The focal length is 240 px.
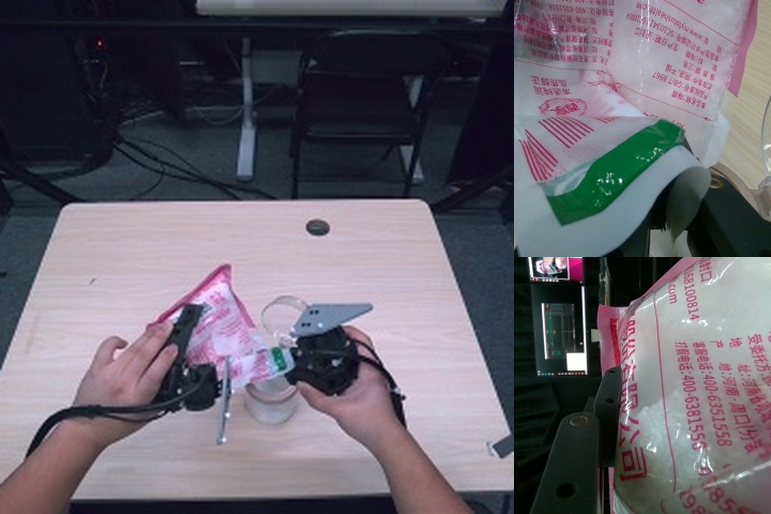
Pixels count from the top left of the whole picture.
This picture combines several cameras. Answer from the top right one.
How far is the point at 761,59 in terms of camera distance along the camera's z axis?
354mm

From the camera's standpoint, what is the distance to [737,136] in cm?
27.7

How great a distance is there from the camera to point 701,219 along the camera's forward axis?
68mm

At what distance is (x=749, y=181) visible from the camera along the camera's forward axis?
0.796 ft

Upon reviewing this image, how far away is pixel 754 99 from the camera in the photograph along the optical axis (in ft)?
1.01

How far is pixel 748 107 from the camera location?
0.30 meters

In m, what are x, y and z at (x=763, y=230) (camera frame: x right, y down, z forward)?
(0.029, 0.024, 0.058)

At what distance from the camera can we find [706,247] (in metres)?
0.07

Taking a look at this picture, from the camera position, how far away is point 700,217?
0.07 m

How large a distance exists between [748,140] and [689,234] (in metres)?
0.23

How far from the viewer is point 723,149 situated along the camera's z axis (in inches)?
10.54

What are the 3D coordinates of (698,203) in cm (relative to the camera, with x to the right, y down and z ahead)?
(1.6, 2.2, 7.0)

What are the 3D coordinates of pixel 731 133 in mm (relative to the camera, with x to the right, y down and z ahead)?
(103, 6, 280)

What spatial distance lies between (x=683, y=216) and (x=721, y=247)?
0.053 ft

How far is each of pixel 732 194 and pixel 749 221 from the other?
0.01 metres
